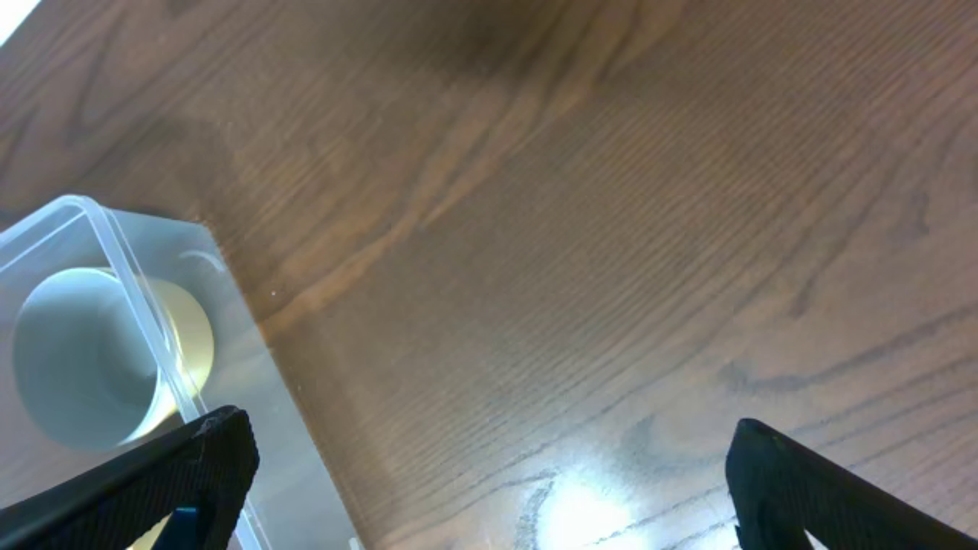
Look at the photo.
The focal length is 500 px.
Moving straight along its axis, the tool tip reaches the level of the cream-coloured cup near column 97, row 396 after 21.0 cm.
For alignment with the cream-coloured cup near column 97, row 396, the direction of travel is left.
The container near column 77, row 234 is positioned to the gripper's left.
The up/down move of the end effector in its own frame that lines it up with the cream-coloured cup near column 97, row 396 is 15.6 cm down.
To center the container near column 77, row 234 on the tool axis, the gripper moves 25.3 cm left and 3.3 cm down.
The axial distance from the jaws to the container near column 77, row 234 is 21.2 cm.
